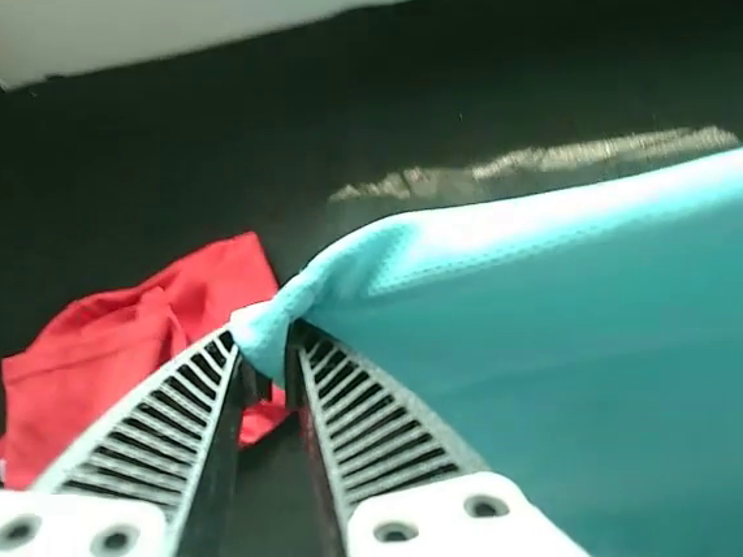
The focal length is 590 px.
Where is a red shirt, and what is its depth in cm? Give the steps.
Position in the image: (133, 349)
Edges: (5, 429), (255, 235)
Apparent size = √((255 - 5)² + (429 - 235)²) = 316 px
Physical size ≈ 23.0 cm
Distance from the camera = focal length × physical size / apparent size = 590 × 23.0 / 316 = 42.9 cm
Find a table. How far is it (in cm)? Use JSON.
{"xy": [302, 115], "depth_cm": 51.9}
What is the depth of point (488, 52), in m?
0.49
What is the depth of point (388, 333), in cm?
13.8
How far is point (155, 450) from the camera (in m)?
0.09
